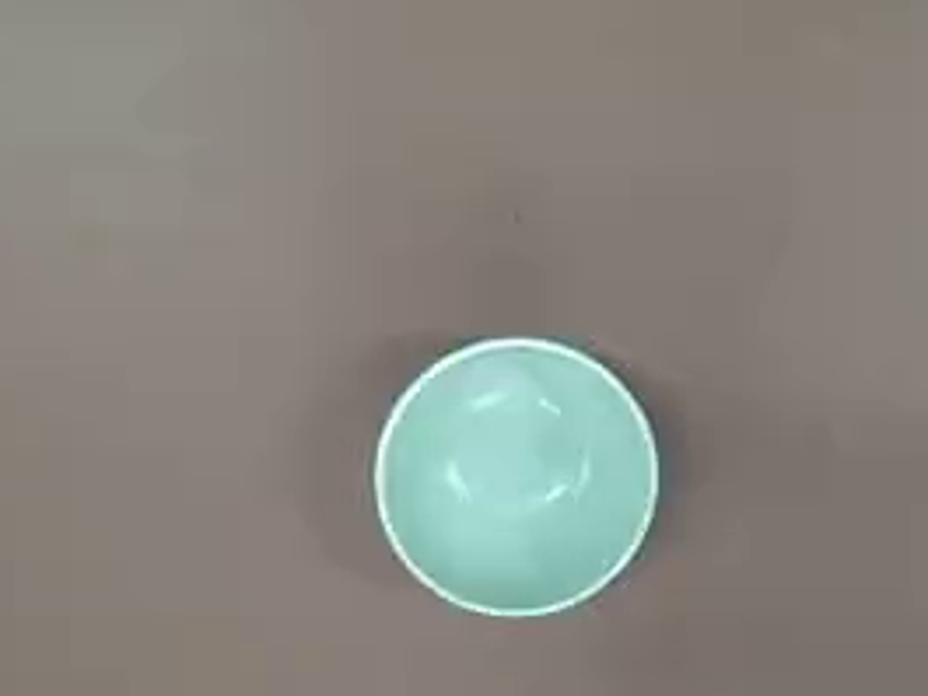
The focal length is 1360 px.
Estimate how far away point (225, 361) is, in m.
0.620
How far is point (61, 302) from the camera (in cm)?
61.3
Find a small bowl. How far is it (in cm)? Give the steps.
Location: (516, 477)
Endpoints: (372, 477), (660, 477)
Apparent size = 660 - 372 = 288 px
Real size ≈ 12.6 cm
Depth = focal length × real size / apparent size = 1360 × 12.6 / 288 = 59.5 cm
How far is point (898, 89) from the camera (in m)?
0.602
